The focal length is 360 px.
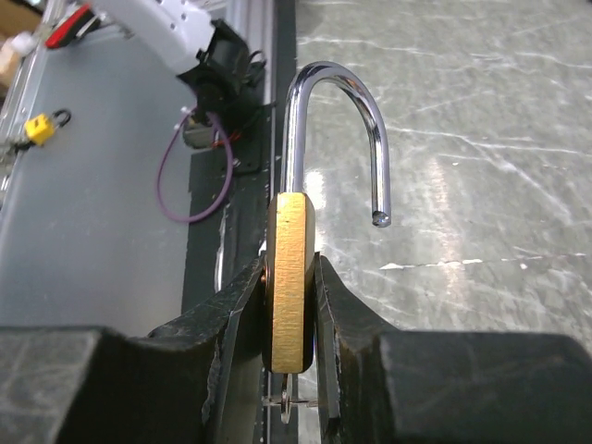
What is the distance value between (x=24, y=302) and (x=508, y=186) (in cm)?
69.9

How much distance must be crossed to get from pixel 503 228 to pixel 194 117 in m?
0.454

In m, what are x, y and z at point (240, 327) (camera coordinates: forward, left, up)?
(0.091, 0.015, -0.027)

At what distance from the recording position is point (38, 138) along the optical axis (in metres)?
0.649

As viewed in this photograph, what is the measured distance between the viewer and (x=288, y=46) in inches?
23.39

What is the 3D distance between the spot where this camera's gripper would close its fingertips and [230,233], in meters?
0.357

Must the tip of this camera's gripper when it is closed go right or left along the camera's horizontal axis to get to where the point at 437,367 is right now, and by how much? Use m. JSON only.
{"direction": "right", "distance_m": 0.017}

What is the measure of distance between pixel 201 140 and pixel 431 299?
397 millimetres

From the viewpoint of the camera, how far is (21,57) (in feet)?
2.572

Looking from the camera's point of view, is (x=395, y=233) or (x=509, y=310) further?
(x=395, y=233)

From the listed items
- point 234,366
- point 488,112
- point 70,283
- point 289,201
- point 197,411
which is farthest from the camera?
point 70,283

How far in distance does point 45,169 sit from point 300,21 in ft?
1.692

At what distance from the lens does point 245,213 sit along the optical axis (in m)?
0.501

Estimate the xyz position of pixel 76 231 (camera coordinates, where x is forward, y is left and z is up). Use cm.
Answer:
(57.2, 35.9, -1.9)

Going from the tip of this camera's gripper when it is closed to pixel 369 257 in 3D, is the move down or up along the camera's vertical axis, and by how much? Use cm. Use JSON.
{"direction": "down", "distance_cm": 2.7}

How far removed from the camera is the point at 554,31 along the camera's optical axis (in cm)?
47.6

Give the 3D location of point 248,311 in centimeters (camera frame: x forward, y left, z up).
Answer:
(10.1, 1.5, -2.5)

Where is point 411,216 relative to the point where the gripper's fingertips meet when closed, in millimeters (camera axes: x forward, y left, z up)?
(292, -137, 22)

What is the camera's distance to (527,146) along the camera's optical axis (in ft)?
1.421

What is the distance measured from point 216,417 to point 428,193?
41.8cm

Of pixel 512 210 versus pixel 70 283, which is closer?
pixel 512 210

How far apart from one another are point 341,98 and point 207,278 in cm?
31.7

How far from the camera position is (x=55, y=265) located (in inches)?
22.02

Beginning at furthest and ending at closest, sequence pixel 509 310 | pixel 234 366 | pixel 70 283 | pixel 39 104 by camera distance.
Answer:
pixel 39 104 → pixel 70 283 → pixel 509 310 → pixel 234 366

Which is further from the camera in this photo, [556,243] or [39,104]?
[39,104]

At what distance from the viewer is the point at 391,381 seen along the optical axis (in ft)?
0.108

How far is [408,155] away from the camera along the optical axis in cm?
47.0
